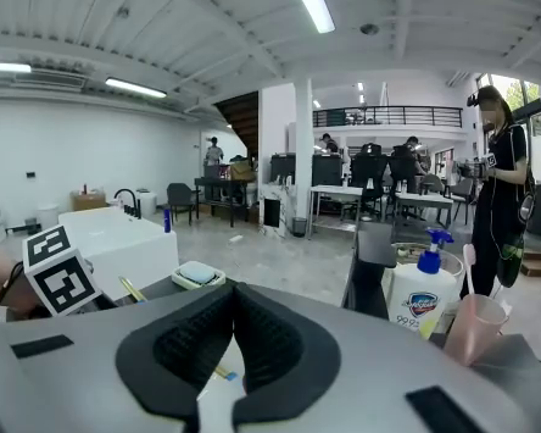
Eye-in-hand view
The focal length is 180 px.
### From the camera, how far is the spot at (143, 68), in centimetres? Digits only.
209.7

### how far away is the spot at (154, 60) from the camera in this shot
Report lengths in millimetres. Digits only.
2089

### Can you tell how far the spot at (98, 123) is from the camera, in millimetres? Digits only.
2760

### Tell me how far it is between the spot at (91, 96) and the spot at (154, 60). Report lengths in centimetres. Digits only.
177.8

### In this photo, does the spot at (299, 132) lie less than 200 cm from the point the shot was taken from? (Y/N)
N

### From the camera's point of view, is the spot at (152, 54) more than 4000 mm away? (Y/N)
N

